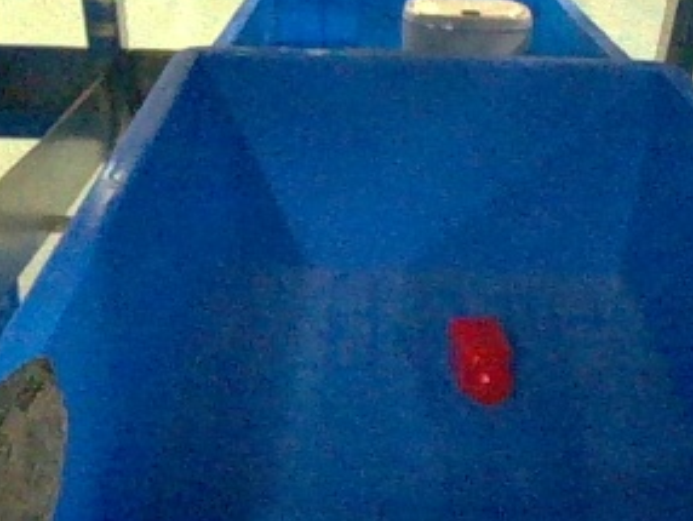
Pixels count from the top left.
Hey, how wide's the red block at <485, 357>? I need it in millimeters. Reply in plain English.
The width of the red block at <485, 357> is 38 mm.

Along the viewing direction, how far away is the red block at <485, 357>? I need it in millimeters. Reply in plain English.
The distance between the lens and the red block at <485, 357> is 593 mm.

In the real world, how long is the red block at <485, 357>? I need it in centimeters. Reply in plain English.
Measured end to end, the red block at <485, 357> is approximately 5.7 cm.

